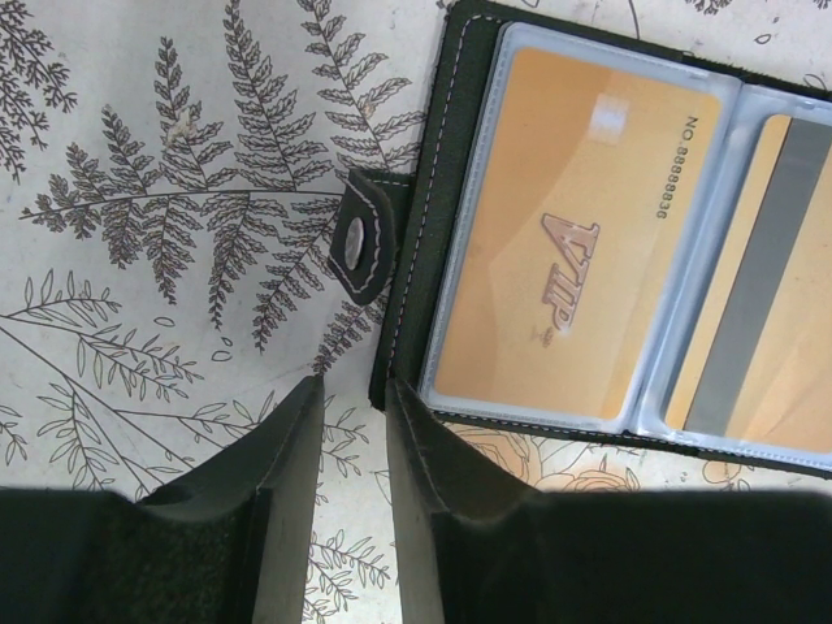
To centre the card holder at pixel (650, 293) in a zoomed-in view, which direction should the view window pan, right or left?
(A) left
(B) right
B
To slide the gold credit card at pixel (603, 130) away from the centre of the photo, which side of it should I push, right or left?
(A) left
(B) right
A
